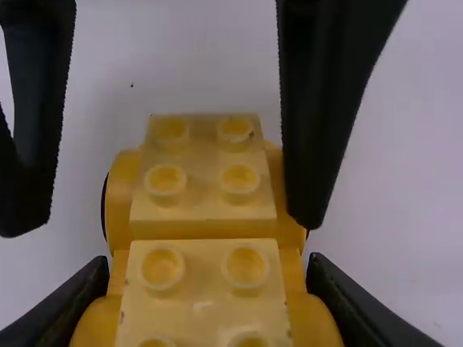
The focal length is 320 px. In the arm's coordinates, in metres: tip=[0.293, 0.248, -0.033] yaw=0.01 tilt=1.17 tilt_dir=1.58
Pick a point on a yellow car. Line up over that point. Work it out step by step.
Yellow car: at (203, 202)
Going straight down, the gripper lands at: (209, 273)
Error right in the picture ≈ -0.001 m
Error up in the picture ≈ 0.003 m
Picture right, in the arm's axes = (cos(yaw), sin(yaw)) = (cos(0.01), sin(0.01)) = (1.000, 0.010)
Picture up, in the arm's axes = (-sin(yaw), cos(yaw)) = (-0.010, 1.000)
Move = error right × picture right + error up × picture up = -0.001 × (1.000, 0.010) + 0.003 × (-0.010, 1.000) = (-0.001, 0.003) m
New position = tip + move = (0.293, 0.248) + (-0.001, 0.003) = (0.292, 0.251) m
Distance to move = √((-0.001)² + 0.003²) = 0.003 m
Lined up already (within 0.02 m)? 0.003 < 0.02, so yes
